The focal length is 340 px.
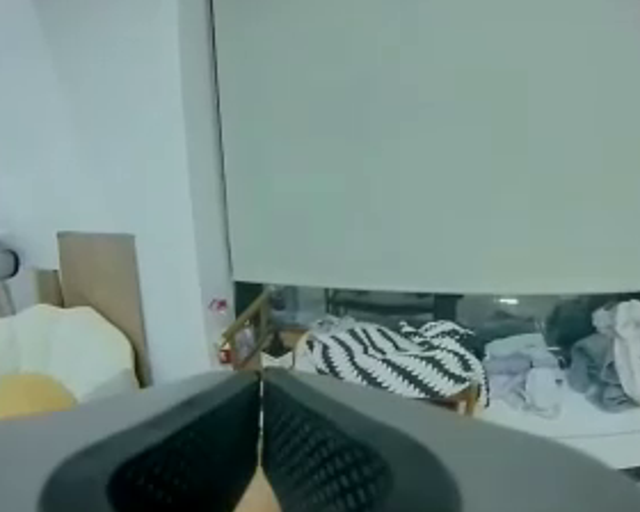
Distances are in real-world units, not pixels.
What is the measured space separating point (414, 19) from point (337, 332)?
1114 mm

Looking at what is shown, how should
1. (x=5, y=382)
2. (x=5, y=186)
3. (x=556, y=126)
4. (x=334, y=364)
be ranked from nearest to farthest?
(x=334, y=364) → (x=556, y=126) → (x=5, y=382) → (x=5, y=186)

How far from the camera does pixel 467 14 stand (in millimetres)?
1009

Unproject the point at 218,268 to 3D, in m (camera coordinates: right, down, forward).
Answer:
(-0.440, 0.061, 1.462)

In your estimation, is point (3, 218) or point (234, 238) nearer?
point (234, 238)

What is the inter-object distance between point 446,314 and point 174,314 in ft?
4.147

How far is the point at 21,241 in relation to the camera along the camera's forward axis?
5.661 ft

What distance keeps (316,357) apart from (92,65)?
1.613 meters

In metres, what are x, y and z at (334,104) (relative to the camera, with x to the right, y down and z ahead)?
(0.066, -0.568, 1.222)

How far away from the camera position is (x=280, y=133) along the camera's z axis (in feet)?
4.305

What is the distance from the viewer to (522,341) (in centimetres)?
134.0

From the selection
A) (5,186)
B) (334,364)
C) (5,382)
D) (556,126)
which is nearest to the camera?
(334,364)

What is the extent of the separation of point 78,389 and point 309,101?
164.6 centimetres

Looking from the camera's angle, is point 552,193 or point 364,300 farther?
point 364,300

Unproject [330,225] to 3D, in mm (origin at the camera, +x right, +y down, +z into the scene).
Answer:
(41, -120, 1352)

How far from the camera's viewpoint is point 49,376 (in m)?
1.331

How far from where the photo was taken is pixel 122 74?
1.225 m

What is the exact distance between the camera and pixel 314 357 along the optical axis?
1.006 meters

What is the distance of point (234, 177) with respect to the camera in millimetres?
1418

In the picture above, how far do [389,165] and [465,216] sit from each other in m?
0.324

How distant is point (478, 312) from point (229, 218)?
4.223 feet

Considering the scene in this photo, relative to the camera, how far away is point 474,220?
3.940 ft

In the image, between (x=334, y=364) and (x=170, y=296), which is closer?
(x=334, y=364)
